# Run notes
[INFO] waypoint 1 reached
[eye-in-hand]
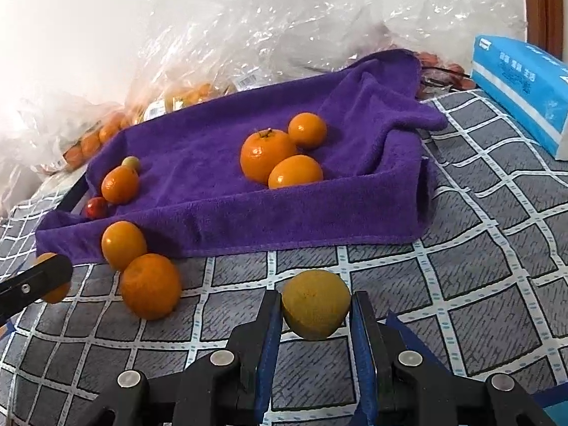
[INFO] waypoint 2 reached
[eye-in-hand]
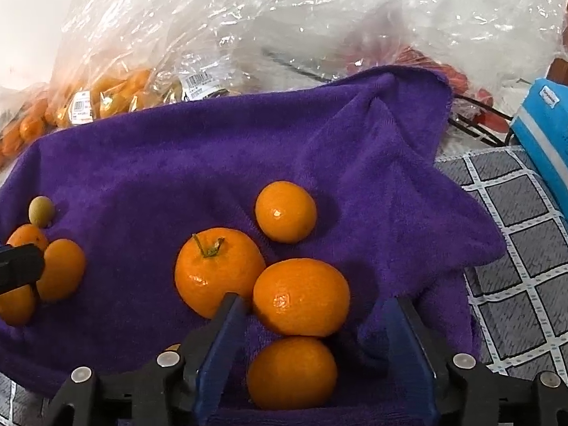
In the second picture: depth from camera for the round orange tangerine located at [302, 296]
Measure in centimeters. Its depth is about 11.2 cm.
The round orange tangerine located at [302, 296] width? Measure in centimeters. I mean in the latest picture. 3.8 cm, roughly.
